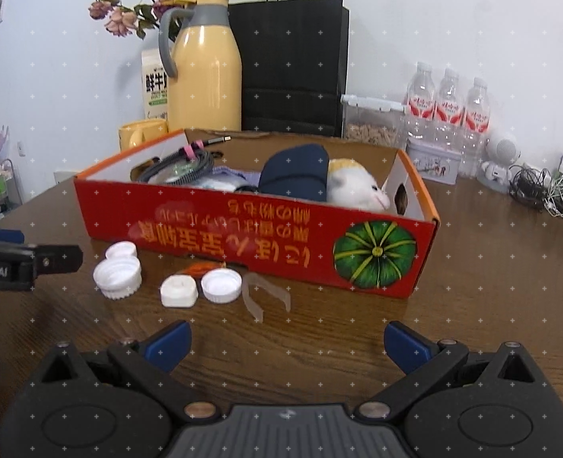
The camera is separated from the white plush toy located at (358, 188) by 10.1 inches.
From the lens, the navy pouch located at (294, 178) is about 10.2 inches away.
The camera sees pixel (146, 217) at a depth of 9.3 inches.
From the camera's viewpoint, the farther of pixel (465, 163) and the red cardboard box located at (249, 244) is pixel (465, 163).
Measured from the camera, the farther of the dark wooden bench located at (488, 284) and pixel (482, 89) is pixel (482, 89).
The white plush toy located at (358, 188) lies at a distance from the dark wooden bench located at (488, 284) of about 6.3 inches.
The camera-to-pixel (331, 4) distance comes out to 16.6 inches.
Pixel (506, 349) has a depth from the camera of 2.7 inches.
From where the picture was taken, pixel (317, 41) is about 18.5 inches away.
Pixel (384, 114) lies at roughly 18.6 inches from the camera.
